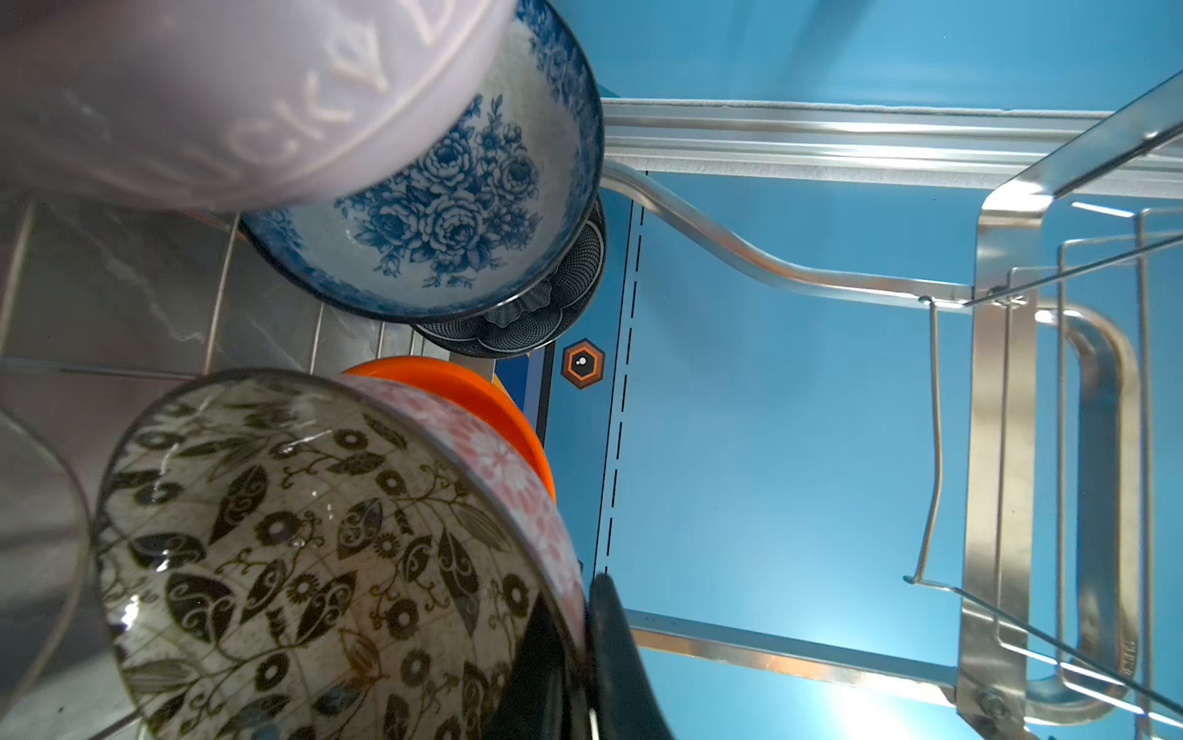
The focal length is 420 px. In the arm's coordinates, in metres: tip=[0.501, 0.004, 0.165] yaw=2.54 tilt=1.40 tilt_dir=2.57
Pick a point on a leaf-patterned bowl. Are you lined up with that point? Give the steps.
Leaf-patterned bowl: at (334, 550)
Where the gripper would land if lowered vertically: (242, 539)
Gap right in the image ≈ 0.010 m
Gap up in the image ≈ -0.010 m
Image right, in the arm's axes = (cos(yaw), sin(yaw)) = (cos(2.54), sin(2.54)) = (-0.824, 0.566)
Image up, in the arm's axes = (-sin(yaw), cos(yaw)) = (-0.566, -0.824)
Move = gap right × image right + gap up × image up = 0.010 × (-0.824, 0.566) + (-0.010) × (-0.566, -0.824) = (-0.003, 0.014) m
Target = tip + move = (0.501, 0.004) + (-0.003, 0.014) = (0.498, 0.018) m
Length of the move = √((-0.003)² + 0.014²) = 0.014 m
Lined up (within 0.02 m)? 0.014 < 0.02, so yes
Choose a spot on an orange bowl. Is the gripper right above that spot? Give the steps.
Orange bowl: at (437, 376)
Where the gripper would land if lowered vertically: (242, 539)
Gap right in the image ≈ 0.064 m
Gap up in the image ≈ 0.016 m
Image right, in the arm's axes = (cos(yaw), sin(yaw)) = (cos(2.54), sin(2.54)) = (-0.824, 0.566)
Image up, in the arm's axes = (-sin(yaw), cos(yaw)) = (-0.566, -0.824)
Move = gap right × image right + gap up × image up = 0.064 × (-0.824, 0.566) + 0.016 × (-0.566, -0.824) = (-0.062, 0.023) m
Target = tip + move = (0.501, 0.004) + (-0.062, 0.023) = (0.439, 0.027) m
Length of the move = √((-0.062)² + 0.023²) = 0.066 m
Lined up (within 0.02 m)? 0.066 ≥ 0.02, so no
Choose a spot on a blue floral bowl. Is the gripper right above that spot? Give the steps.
Blue floral bowl: at (429, 248)
Where the gripper would land if lowered vertically: (242, 539)
Gap right in the image ≈ 0.098 m
Gap up in the image ≈ 0.054 m
Image right, in the arm's axes = (cos(yaw), sin(yaw)) = (cos(2.54), sin(2.54)) = (-0.824, 0.566)
Image up, in the arm's axes = (-sin(yaw), cos(yaw)) = (-0.566, -0.824)
Move = gap right × image right + gap up × image up = 0.098 × (-0.824, 0.566) + 0.054 × (-0.566, -0.824) = (-0.111, 0.011) m
Target = tip + move = (0.501, 0.004) + (-0.111, 0.011) = (0.390, 0.015) m
Length of the move = √((-0.111)² + 0.011²) = 0.112 m
Lined up (within 0.02 m)? 0.112 ≥ 0.02, so no
